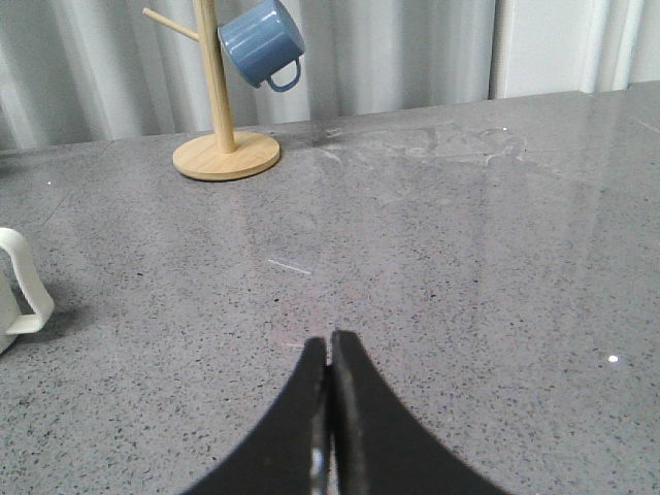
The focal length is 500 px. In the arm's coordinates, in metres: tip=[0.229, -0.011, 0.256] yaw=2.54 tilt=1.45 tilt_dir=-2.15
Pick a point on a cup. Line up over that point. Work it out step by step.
Cup: pixel (262, 41)
Spot straight below the gripper: below the picture
Error right in the picture ≈ -0.061 m
Error up in the picture ≈ 0.444 m
Picture right, in the arm's axes = (cos(yaw), sin(yaw)) = (cos(2.54), sin(2.54)) = (-0.824, 0.566)
Picture up, in the arm's axes = (-sin(yaw), cos(yaw)) = (-0.566, -0.824)
Move = error right × picture right + error up × picture up = -0.061 × (-0.824, 0.566) + 0.444 × (-0.566, -0.824) = (-0.201, -0.400) m
Target = tip + move = (0.229, -0.011) + (-0.201, -0.400) = (0.028, -0.411) m
Length of the move = √((-0.201)² + (-0.400)²) = 0.448 m
Lined up to begin with (within 0.02 m)? 0.448 ≥ 0.02, so no
